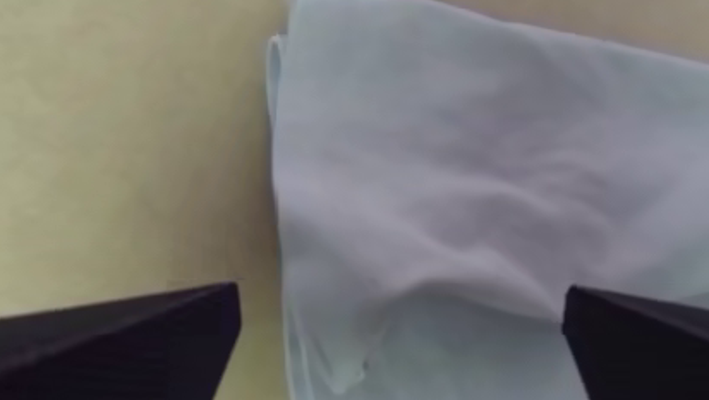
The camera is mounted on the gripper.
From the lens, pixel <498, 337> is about 17.9 cm away.
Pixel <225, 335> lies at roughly 10.4 cm from the camera.
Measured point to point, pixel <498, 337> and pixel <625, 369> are 9.6 cm apart.
